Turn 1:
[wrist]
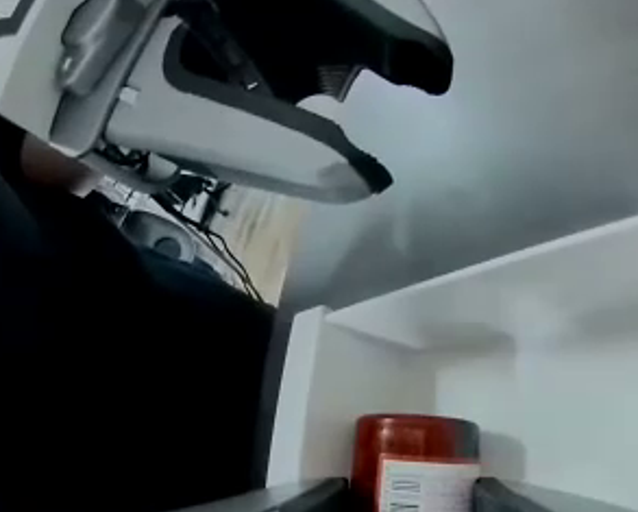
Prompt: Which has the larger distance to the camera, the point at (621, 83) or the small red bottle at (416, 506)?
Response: The point at (621, 83).

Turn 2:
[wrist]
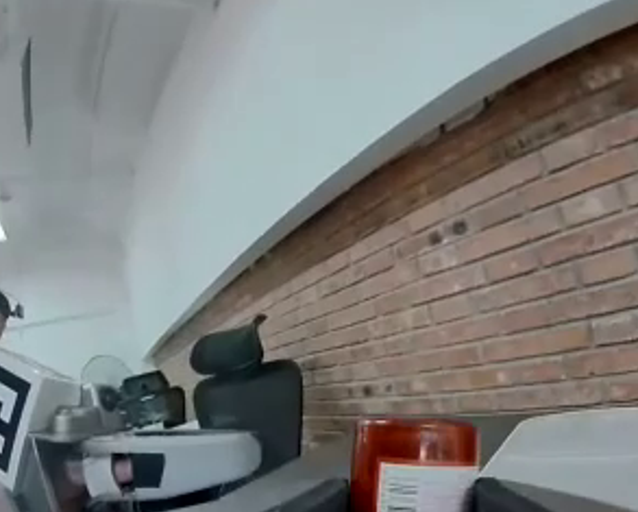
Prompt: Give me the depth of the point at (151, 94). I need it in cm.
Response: 246.6 cm.

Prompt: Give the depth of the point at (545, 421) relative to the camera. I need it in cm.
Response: 33.2 cm.

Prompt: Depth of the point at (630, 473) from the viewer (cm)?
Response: 16.2 cm.

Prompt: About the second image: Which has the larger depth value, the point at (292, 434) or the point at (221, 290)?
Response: The point at (221, 290).

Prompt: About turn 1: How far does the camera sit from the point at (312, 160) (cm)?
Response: 8.9 cm.

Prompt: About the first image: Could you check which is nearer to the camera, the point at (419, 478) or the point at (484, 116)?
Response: The point at (419, 478).

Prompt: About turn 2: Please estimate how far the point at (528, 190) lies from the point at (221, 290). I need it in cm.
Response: 165.7 cm.

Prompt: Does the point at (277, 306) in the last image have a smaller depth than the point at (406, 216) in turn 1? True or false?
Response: False.

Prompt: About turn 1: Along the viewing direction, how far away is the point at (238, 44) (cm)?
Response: 13.6 cm.

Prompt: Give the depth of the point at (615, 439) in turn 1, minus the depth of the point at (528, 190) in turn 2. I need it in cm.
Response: -51.6 cm.

